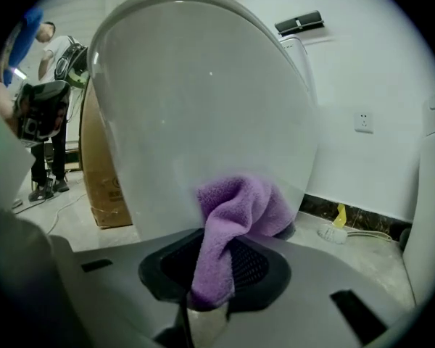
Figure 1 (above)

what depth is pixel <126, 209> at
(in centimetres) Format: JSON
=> {"value_cm": 30.9}
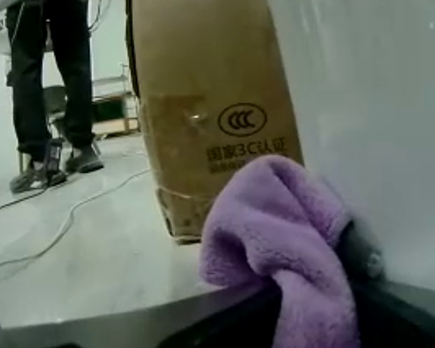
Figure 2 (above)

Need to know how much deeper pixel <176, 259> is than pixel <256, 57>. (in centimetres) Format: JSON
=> {"value_cm": 5.3}
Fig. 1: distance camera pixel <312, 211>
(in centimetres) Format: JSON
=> {"value_cm": 42.8}
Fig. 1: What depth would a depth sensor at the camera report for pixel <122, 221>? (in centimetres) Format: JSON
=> {"value_cm": 30.2}
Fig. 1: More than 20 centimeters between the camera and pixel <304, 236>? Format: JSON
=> {"value": true}
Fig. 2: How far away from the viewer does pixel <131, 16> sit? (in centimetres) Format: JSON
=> {"value_cm": 31.9}
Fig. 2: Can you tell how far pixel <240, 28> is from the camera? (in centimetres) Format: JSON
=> {"value_cm": 29.4}
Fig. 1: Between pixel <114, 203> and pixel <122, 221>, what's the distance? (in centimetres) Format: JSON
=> {"value_cm": 7.5}
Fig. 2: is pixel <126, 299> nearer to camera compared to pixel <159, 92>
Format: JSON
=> {"value": true}
